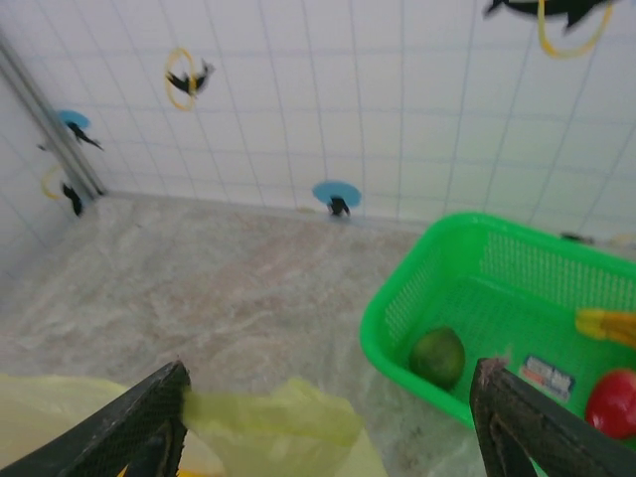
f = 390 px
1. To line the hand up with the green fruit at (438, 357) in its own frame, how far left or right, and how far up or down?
12.2 centimeters right; 22.7 centimeters down
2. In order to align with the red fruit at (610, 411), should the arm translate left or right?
right
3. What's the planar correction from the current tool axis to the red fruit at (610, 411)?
28.3 centimeters right; 25.0 centimeters down
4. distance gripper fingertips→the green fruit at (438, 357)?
about 36.1 centimeters
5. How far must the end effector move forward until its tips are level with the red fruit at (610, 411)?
about 20.3 centimeters
